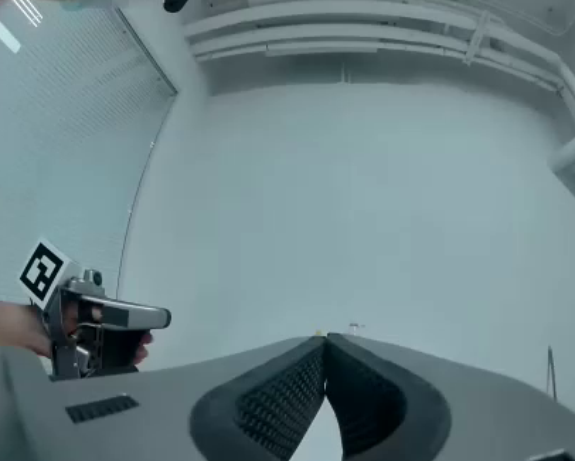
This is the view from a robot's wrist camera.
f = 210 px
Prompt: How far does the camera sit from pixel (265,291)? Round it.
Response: About 43 inches

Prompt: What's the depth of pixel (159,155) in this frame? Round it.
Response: About 48 inches

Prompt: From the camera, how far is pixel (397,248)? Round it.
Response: About 39 inches

